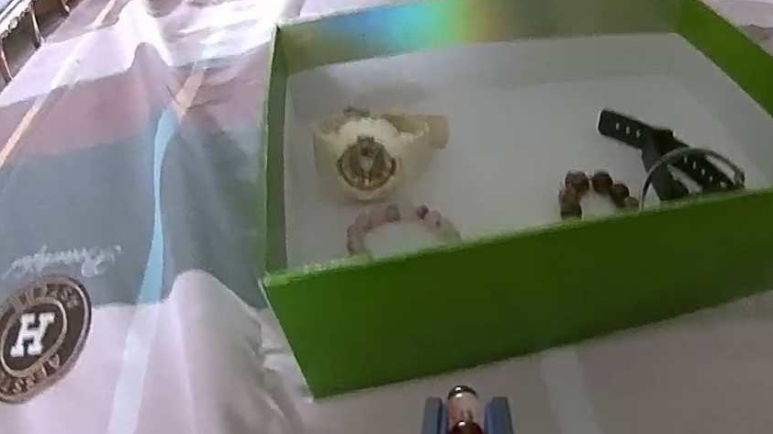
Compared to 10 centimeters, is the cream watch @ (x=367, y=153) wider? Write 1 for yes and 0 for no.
0
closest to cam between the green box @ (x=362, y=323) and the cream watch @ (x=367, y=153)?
the green box
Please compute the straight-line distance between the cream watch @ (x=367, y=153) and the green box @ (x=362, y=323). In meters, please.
around 0.121 meters
